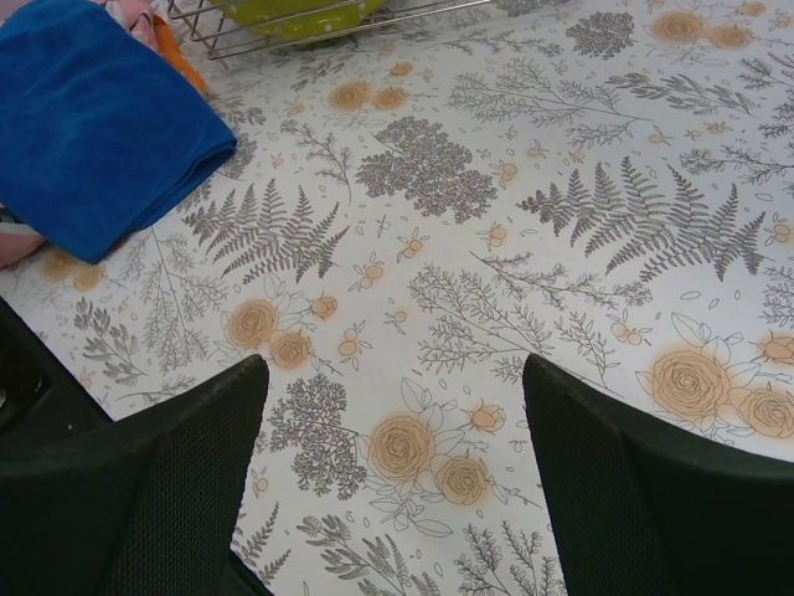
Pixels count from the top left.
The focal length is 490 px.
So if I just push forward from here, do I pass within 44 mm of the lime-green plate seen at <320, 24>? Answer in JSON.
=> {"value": false}
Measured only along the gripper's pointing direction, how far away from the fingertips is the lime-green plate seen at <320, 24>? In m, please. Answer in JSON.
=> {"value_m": 0.427}
